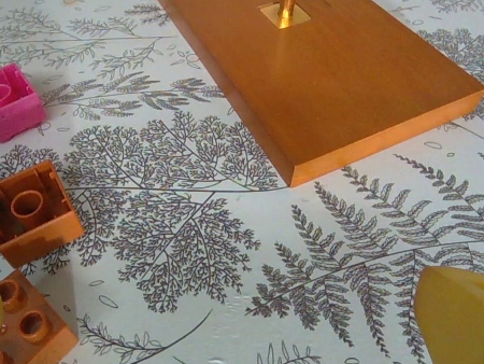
Scanning the gripper right-to-left across the camera view, does it line up with the orange-brown lego @ (30, 210) before or after crossing where it is now?
after

Which side edge, left or right, could the flat orange-brown board @ (318, 56) reach only after the longer sideways trip?
left

To put the orange-brown lego @ (30, 210) dead centre, is aiming the camera a bit more to the left the correct fix?
yes

